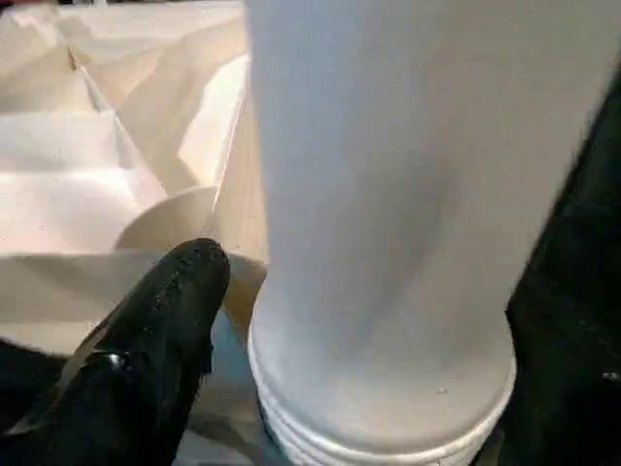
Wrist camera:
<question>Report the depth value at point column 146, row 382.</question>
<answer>About 56 mm</answer>
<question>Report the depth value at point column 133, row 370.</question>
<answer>About 55 mm</answer>
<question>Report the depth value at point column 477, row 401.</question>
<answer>About 68 mm</answer>
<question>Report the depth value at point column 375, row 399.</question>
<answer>About 68 mm</answer>
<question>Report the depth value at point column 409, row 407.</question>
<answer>About 68 mm</answer>
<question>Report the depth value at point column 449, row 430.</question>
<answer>About 68 mm</answer>
